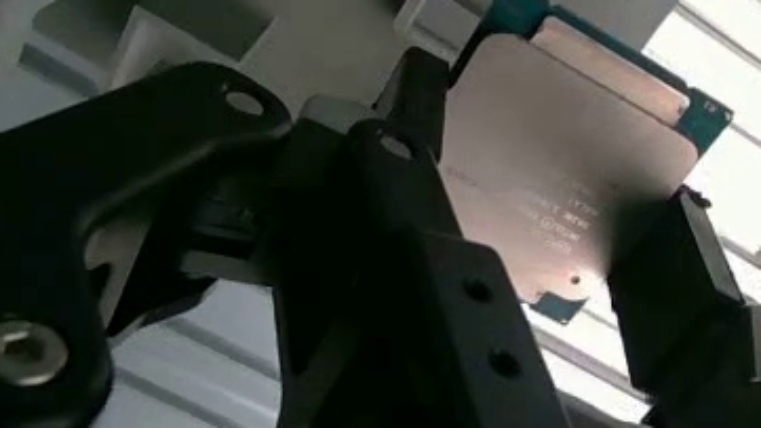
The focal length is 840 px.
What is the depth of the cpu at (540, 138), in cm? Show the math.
Real span ≈ 3.9 cm
Edge pixels: (451, 70), (633, 210)
Span in pixels = sqrt((633 - 451)^2 + (210 - 70)^2) = 230 px
Distance from the camera = focal length * real span / span in pixels = 840 * 3.9 / 230 = 14.2 cm
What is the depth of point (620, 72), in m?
0.134
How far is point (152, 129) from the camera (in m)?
0.091
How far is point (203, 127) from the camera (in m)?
0.095
